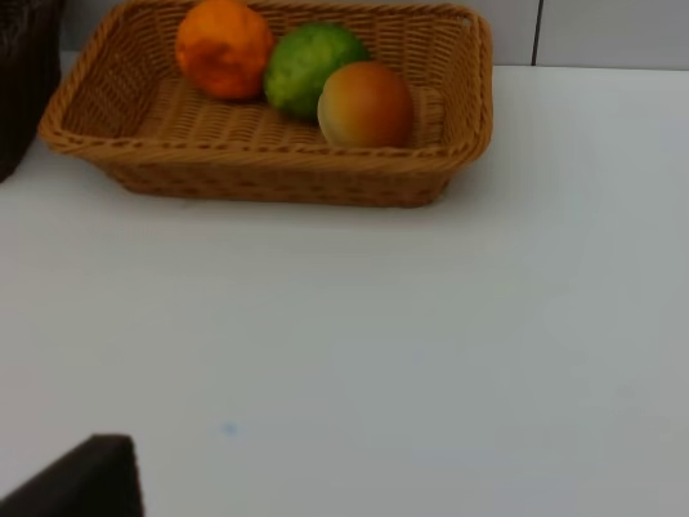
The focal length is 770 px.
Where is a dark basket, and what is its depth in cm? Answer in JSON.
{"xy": [26, 58], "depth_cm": 54.4}
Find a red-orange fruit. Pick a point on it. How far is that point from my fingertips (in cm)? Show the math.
Where the fingertips would meet: pixel (440, 467), depth ≈ 12.0 cm
Red-orange fruit: pixel (368, 105), depth ≈ 52.8 cm
Forward = object depth − fingertip depth = 52.8 − 12.0 = 40.8 cm
Right of the fingertips ≈ -3.3 cm
Down from the fingertips ≈ -14.2 cm
Total distance = √(forward² + right² + down²) = √(40.8² + (-3.3)² + (-14.2)²) = 43.3 cm
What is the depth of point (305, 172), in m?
0.513
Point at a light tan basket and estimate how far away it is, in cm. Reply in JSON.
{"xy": [271, 175], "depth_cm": 52.3}
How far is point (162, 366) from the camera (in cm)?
46.3
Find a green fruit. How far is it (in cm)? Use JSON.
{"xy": [313, 66], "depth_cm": 56.4}
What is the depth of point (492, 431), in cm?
43.3
